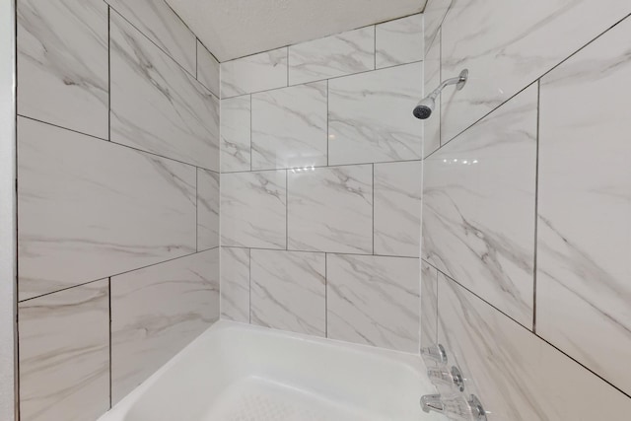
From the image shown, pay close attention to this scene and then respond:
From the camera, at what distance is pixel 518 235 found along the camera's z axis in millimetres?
412

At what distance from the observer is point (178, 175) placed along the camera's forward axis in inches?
41.1

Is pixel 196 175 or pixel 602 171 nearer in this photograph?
pixel 602 171

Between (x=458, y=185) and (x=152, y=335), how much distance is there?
129 centimetres

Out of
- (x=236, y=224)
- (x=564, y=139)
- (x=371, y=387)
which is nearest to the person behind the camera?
(x=564, y=139)

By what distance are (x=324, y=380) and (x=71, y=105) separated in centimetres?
149

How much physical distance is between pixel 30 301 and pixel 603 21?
1.21m

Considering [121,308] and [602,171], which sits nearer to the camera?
[602,171]

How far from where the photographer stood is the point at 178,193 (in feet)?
3.42

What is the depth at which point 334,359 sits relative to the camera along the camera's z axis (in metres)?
1.11

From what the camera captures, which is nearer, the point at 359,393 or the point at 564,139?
the point at 564,139

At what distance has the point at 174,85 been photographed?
3.35 ft

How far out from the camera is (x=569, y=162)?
0.31 meters

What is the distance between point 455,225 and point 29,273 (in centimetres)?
119

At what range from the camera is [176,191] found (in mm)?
1031

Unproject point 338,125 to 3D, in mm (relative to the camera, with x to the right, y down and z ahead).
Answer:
(120, -438, 1126)

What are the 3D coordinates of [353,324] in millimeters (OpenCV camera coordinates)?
(195, 589, 1122)

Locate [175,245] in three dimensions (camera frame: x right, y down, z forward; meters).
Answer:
(-0.65, 0.17, 1.02)

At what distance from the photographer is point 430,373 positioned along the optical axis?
2.41 feet

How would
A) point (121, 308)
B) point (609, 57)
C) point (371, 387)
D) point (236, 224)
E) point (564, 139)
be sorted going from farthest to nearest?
point (236, 224)
point (371, 387)
point (121, 308)
point (564, 139)
point (609, 57)

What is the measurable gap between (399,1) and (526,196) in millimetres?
1064

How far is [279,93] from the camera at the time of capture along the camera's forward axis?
4.00 feet

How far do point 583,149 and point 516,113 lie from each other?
169 millimetres
